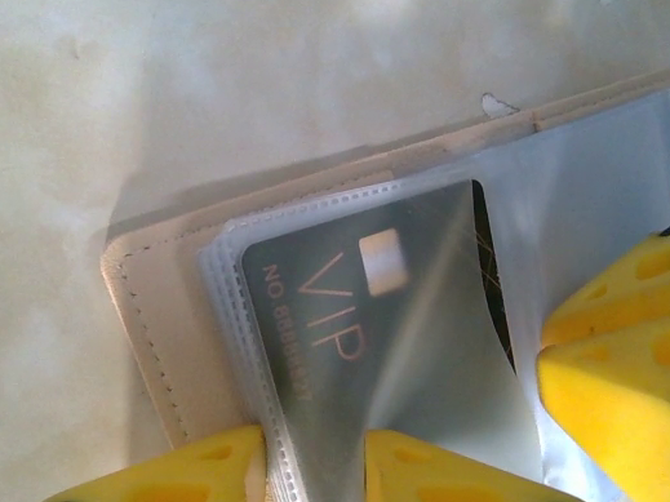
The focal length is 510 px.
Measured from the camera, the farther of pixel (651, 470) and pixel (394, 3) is pixel (394, 3).
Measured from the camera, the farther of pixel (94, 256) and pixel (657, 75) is pixel (657, 75).
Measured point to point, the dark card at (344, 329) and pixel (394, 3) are 3 in apart.
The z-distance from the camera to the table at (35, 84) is 3 in.
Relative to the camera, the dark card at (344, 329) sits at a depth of 4 in.
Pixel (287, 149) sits 4 in from the camera.
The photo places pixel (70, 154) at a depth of 3 in.
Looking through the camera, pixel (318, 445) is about 4 in away.
